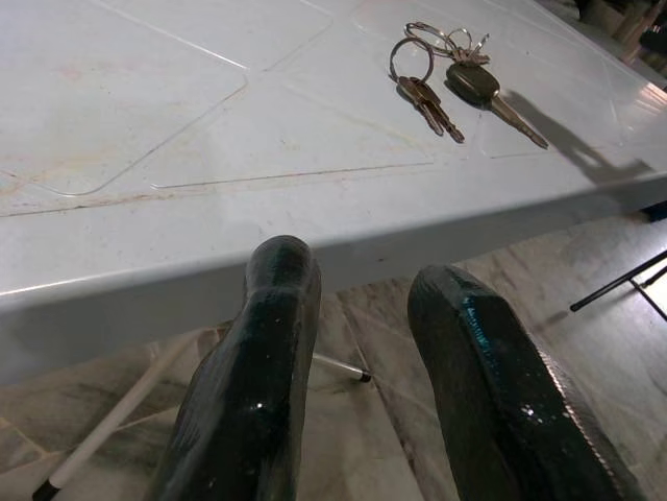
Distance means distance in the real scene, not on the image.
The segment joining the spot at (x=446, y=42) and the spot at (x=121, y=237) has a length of 0.281 m.
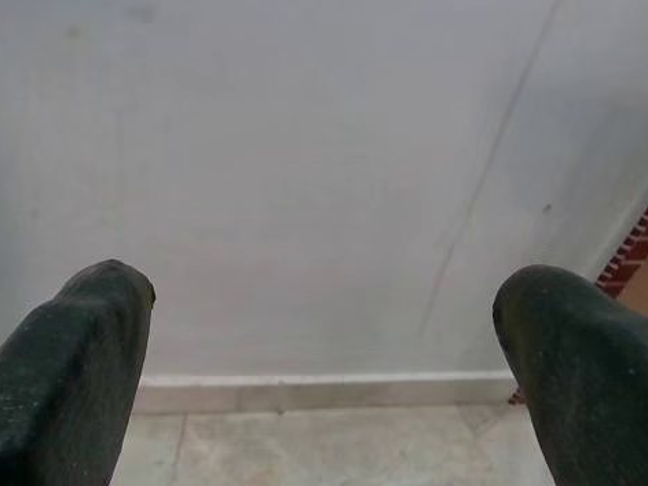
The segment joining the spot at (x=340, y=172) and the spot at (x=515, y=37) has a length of 0.262 m.
